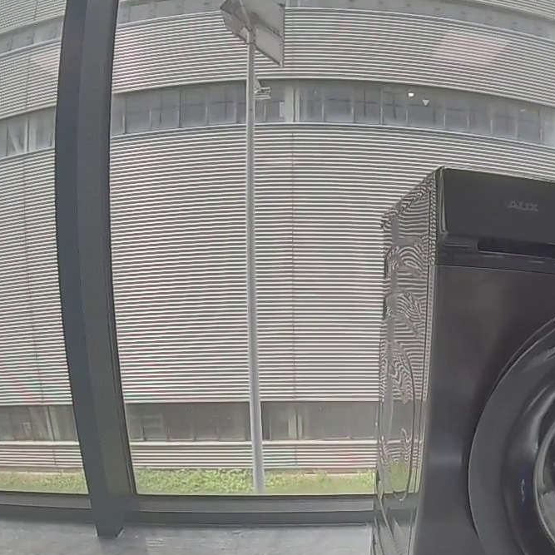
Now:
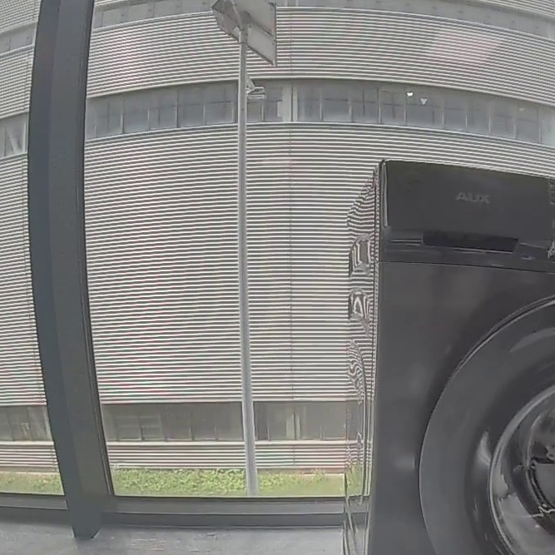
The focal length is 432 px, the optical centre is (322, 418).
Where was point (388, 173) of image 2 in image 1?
[443, 180]
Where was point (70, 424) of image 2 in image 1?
[96, 423]
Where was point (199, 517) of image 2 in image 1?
[223, 516]
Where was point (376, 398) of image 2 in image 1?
[428, 399]
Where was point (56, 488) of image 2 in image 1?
[74, 487]
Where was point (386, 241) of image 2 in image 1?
[442, 246]
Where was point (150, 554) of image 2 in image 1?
[176, 553]
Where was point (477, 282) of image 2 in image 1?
[524, 287]
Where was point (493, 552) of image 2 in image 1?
[534, 544]
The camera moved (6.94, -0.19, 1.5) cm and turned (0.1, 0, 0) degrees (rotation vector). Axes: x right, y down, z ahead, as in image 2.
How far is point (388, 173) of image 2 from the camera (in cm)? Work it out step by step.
In image 1: (443, 180)
Lens distortion: too large to triangulate
Estimated depth ~ 44.9 cm
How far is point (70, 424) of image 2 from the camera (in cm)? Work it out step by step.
In image 1: (96, 423)
Lens distortion: too large to triangulate
Estimated depth ~ 103.6 cm
